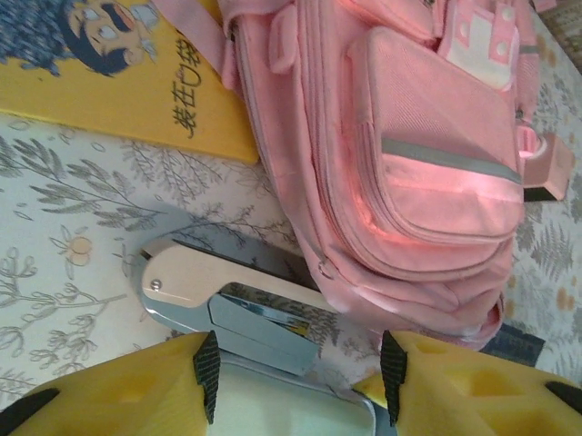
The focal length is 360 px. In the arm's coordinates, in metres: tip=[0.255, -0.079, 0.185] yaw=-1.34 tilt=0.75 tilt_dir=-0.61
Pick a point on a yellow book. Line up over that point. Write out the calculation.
Yellow book: at (118, 81)
Where the gripper would land: (169, 282)
Gap right in the picture ≈ -0.022 m
Gap up in the picture ≈ 0.121 m
Picture right, in the arm's axes = (cos(yaw), sin(yaw)) = (cos(-1.34), sin(-1.34)) = (0.229, -0.973)
Picture up, in the arm's axes = (-sin(yaw), cos(yaw)) = (0.973, 0.229)
Move = gap right · picture right + gap up · picture up = -0.022 · (0.229, -0.973) + 0.121 · (0.973, 0.229) = (0.113, 0.049) m
Goal = tip + move = (0.255, -0.079) + (0.113, 0.049) = (0.368, -0.030) m
Length of the move = √(0.113² + 0.049²) = 0.123 m
Already lined up (within 0.02 m)? 0.123 ≥ 0.02, so no
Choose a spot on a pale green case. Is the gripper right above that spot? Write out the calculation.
Pale green case: at (291, 400)
Where the gripper would land: (169, 282)
Gap right in the picture ≈ 0.081 m
Gap up in the picture ≈ -0.089 m
Picture right, in the arm's axes = (cos(yaw), sin(yaw)) = (cos(-1.34), sin(-1.34)) = (0.229, -0.973)
Picture up, in the arm's axes = (-sin(yaw), cos(yaw)) = (0.973, 0.229)
Move = gap right · picture right + gap up · picture up = 0.081 · (0.229, -0.973) + (-0.089) · (0.973, 0.229) = (-0.068, -0.099) m
Goal = tip + move = (0.255, -0.079) + (-0.068, -0.099) = (0.187, -0.178) m
Length of the move = √((-0.068)² + (-0.099)²) = 0.120 m
Lined up (within 0.02 m)? 0.120 ≥ 0.02, so no
